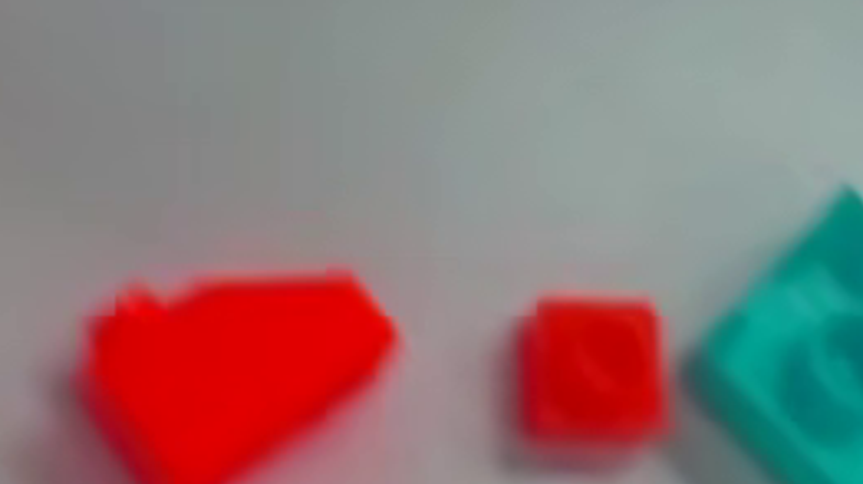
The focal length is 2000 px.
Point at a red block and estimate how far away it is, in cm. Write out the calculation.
Position in the image: (202, 380)
Edge pixels: (109, 435), (338, 274)
Size in the image = sqrt((338 - 109)^2 + (435 - 274)^2) = 280 px
Actual size: about 3.2 cm
Depth = focal length * actual size / size in the image = 2000 * 3.2 / 280 = 22.9 cm
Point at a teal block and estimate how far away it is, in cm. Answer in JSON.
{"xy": [854, 367], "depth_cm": 25.7}
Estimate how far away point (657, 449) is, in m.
0.25
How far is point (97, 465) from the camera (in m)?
0.23
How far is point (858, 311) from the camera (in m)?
0.26
